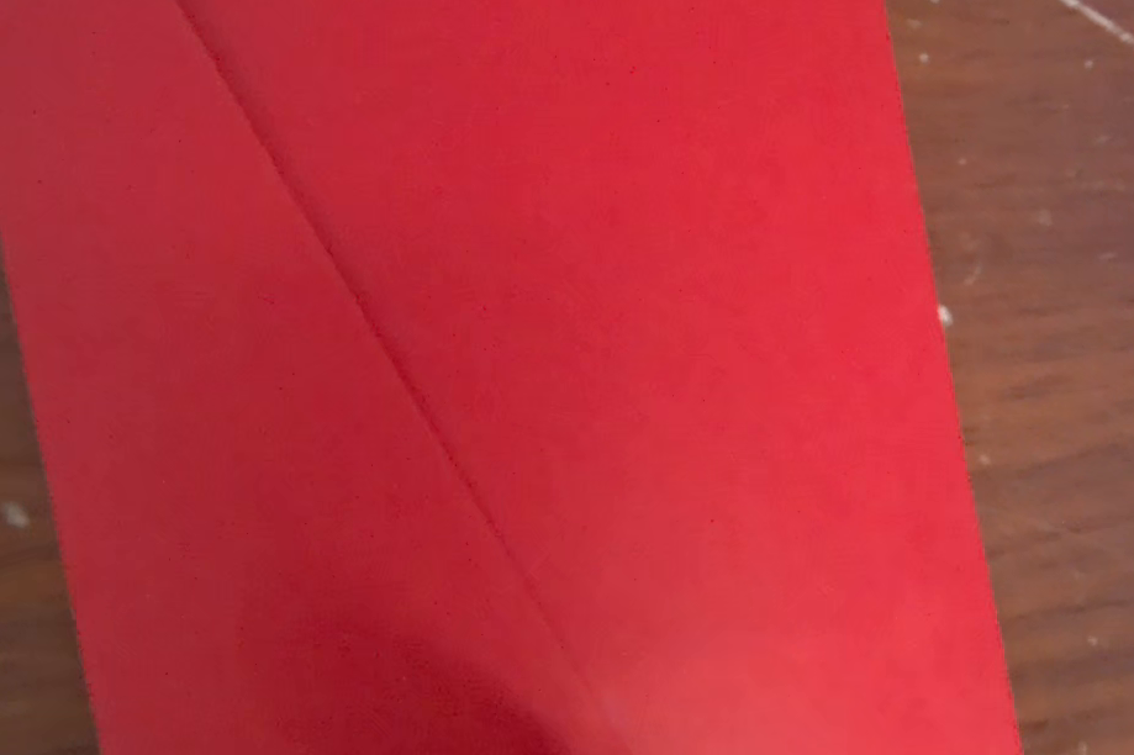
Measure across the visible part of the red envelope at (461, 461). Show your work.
Physical size ≈ 10.7 cm
Edges: (59, 536), (949, 372)
Size in pixels = √((949 − 59)² + (536 − 372)²) = 905 px
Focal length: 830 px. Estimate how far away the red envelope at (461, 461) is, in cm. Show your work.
Distance = focal length × physical size ÷ size in pixels = 830 × 10.7 ÷ 905 = 9.8 cm
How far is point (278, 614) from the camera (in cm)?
8.8
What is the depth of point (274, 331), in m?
0.09
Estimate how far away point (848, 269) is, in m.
0.11
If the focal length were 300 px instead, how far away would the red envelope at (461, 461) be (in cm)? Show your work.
Distance = focal length × physical size ÷ size in pixels = 300 × 10.7 ÷ 905 = 3.5 cm
